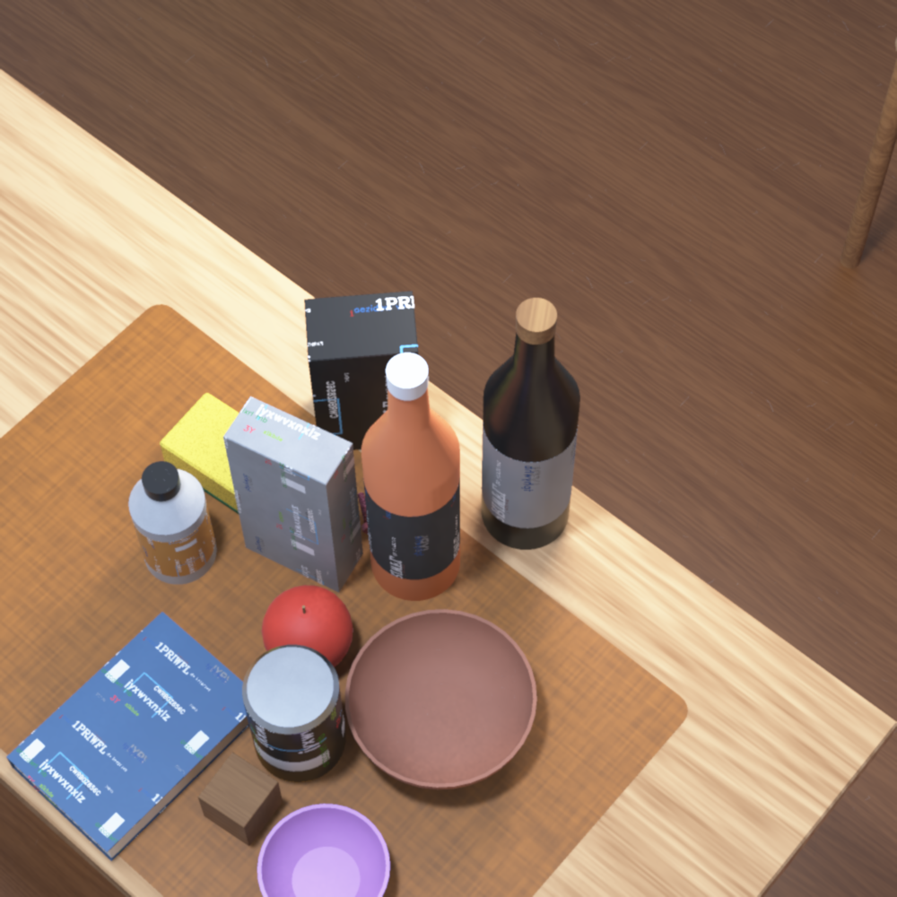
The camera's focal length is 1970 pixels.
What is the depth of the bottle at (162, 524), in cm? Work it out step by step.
True size: about 6.0 cm
Edge pixels: (136, 532), (208, 512)
Size in the image = sqrt((208 - 136)^2 + (532 - 512)^2) = 75 px
Distance from the camera = focal length * true size / size in the image = 1970 * 6.0 / 75 = 157.6 cm
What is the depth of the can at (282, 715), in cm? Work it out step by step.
True size: about 7.1 cm
Edge pixels: (248, 722), (340, 704)
Size in the image = sqrt((340 - 248)^2 + (722 - 704)^2) = 94 px
Distance from the camera = focal length * true size / size in the image = 1970 * 7.1 / 94 = 148.8 cm
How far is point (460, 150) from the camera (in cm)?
288.1
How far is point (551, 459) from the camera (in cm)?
155.1
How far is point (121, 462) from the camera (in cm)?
172.3
